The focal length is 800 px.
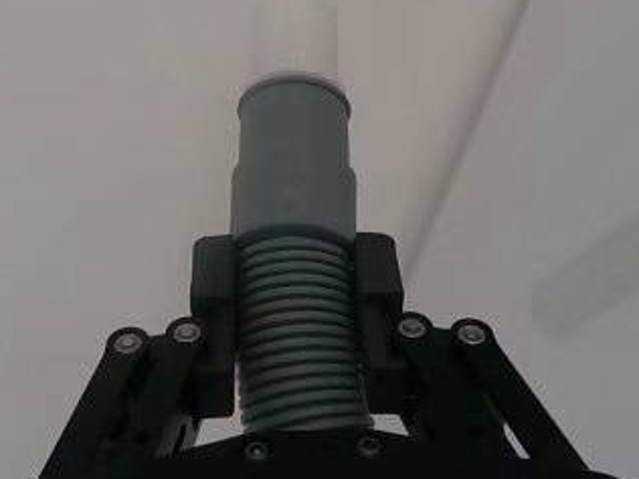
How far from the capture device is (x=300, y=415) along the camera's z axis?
13.0 cm

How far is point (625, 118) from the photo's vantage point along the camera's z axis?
306 millimetres

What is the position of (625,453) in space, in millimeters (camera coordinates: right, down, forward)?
(86, 60, 235)

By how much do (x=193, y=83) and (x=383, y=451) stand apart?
0.291 metres

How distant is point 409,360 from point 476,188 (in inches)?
8.17

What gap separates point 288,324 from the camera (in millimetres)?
138

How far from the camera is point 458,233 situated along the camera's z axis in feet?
1.047

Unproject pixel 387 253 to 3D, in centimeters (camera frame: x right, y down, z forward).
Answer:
(1.2, 0.2, 14.6)

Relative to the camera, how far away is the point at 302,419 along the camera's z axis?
129 millimetres

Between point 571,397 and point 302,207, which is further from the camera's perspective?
point 571,397

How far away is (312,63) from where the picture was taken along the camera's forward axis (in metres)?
0.158

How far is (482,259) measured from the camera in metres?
0.306

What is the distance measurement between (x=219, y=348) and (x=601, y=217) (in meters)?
0.195

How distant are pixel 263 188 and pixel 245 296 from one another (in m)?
0.020

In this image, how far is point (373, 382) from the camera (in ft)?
0.434

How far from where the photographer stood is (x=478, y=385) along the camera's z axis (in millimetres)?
128

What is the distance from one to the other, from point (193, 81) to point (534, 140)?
15.5 centimetres

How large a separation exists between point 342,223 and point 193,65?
24.1cm

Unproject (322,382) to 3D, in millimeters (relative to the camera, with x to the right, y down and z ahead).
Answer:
(0, 23, 133)
